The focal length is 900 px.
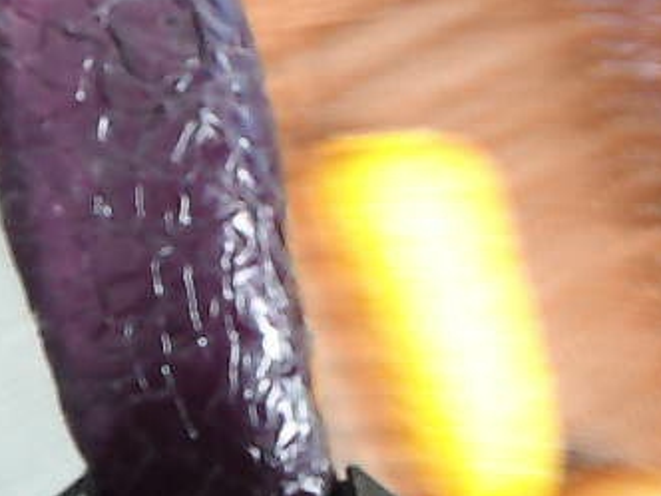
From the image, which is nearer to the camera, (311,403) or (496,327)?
(311,403)

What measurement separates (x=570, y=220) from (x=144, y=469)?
29.6 centimetres

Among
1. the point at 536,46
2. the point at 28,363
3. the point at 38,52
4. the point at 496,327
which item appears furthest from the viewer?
the point at 536,46

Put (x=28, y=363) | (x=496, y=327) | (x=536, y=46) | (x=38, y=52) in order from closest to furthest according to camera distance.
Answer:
(x=38, y=52)
(x=496, y=327)
(x=28, y=363)
(x=536, y=46)

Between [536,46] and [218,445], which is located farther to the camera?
[536,46]

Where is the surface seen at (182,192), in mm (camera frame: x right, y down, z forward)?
(-19, -7, 116)

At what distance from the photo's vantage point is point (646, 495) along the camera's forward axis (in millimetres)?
348

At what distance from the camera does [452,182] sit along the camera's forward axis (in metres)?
0.307

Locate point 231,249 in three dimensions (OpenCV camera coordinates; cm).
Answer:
(-1.3, 0.0, 11.8)

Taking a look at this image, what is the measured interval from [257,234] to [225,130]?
14 mm

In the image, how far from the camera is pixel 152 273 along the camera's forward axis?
11.6 cm

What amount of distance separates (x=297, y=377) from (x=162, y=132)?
0.123 feet

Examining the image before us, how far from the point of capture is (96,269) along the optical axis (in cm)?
11.6

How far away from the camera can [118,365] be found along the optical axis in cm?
11.8

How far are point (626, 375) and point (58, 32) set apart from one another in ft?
1.079

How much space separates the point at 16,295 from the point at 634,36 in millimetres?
268

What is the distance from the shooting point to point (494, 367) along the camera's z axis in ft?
1.023

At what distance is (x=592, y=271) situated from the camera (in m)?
0.390

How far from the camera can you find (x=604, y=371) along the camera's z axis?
0.390 m

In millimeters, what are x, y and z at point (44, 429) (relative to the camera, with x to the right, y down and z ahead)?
(-111, 70, 338)

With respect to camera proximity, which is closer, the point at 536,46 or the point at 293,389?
the point at 293,389

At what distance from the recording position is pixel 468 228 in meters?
0.309
